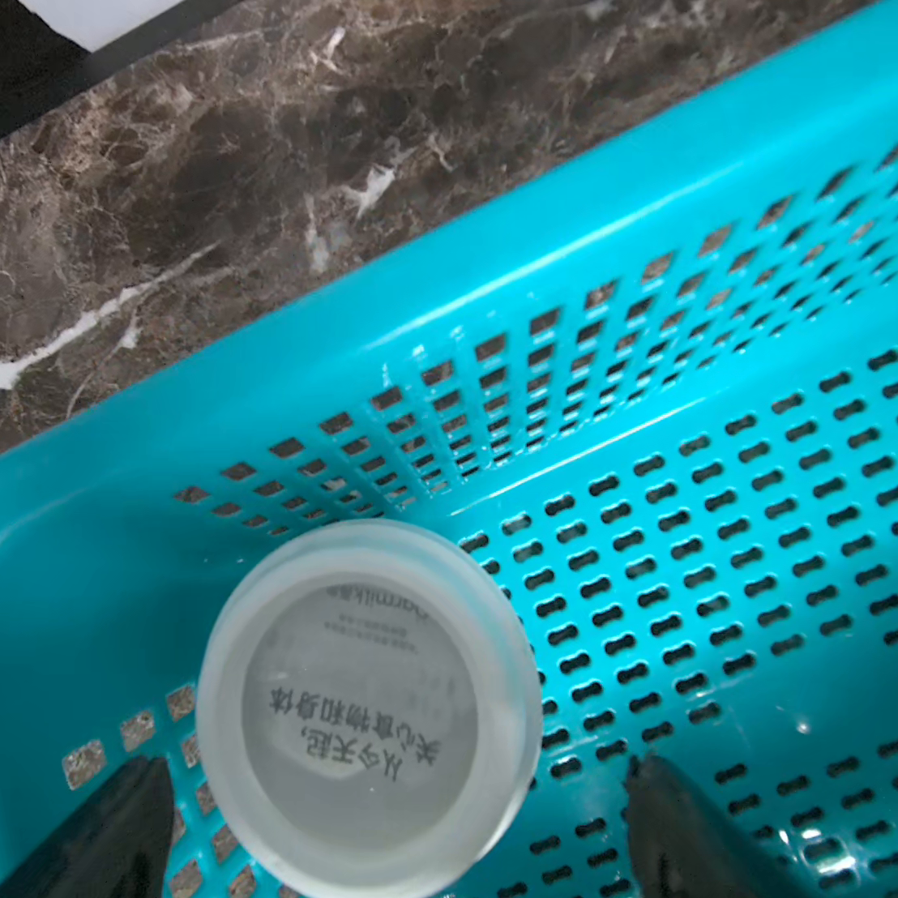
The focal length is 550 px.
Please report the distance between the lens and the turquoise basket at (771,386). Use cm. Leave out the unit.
17.1
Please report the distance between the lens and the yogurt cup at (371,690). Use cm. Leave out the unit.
11.2
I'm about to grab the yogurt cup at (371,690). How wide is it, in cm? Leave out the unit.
6.7
